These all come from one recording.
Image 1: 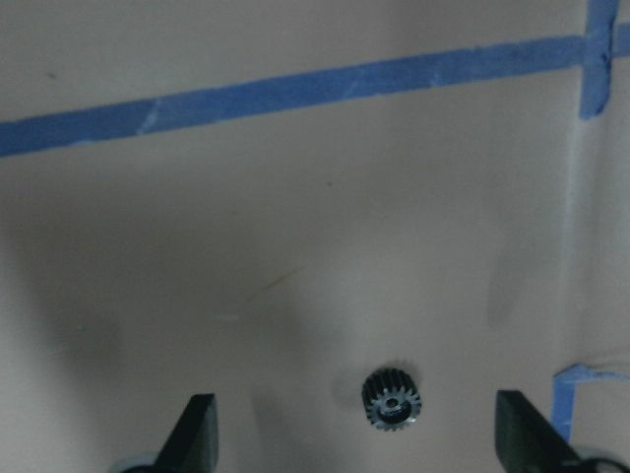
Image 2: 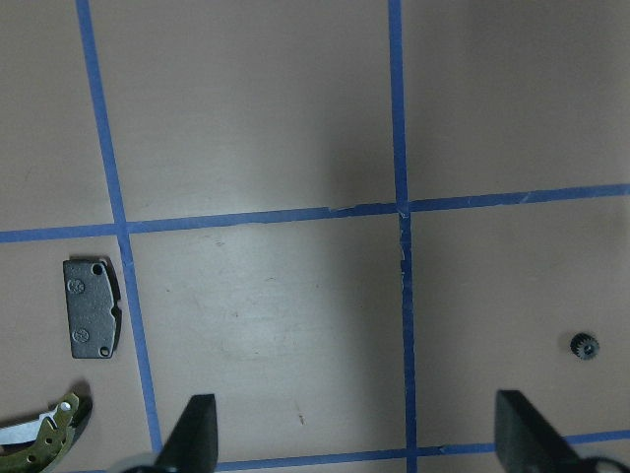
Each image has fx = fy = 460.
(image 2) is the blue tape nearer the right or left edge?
left

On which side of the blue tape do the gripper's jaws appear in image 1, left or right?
left

